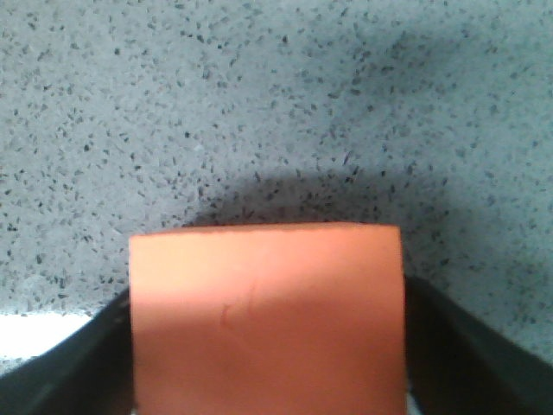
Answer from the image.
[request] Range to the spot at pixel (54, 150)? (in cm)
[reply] Its depth is about 15.3 centimeters.
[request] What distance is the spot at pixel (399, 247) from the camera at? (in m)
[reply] 0.096 meters.
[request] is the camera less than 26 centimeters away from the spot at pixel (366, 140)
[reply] Yes.
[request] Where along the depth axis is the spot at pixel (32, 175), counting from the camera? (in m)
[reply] It's 0.152 meters away.
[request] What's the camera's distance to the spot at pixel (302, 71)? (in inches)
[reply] The camera is 6.2 inches from the spot at pixel (302, 71).
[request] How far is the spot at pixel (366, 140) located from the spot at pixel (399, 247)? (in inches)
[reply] Best guess: 2.8 inches.
